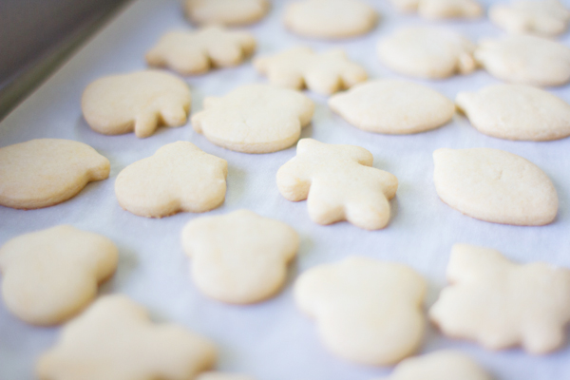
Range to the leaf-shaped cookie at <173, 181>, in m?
approximately 0.287 metres
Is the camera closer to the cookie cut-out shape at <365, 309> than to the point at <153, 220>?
yes
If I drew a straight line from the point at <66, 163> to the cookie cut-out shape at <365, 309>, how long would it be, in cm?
approximately 15.1 centimetres
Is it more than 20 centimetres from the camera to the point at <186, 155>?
yes
